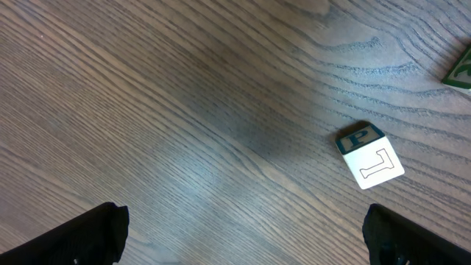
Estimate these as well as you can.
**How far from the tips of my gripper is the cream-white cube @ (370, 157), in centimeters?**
11.1 cm

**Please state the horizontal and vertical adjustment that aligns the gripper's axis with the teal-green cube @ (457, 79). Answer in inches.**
5.4 in to the right, then 1.5 in up

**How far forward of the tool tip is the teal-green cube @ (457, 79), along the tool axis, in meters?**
0.075 m

